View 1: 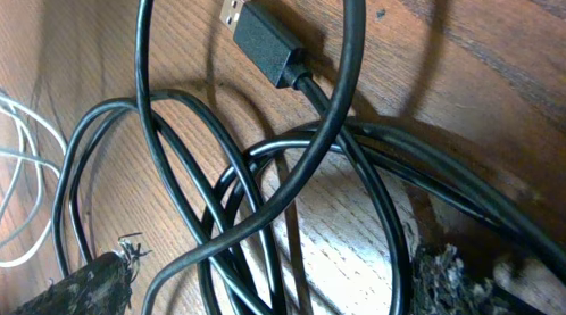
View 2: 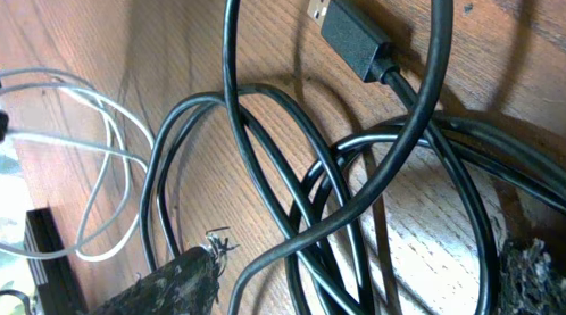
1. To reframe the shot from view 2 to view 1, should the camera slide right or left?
Right.
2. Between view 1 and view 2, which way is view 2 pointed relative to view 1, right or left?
Left.
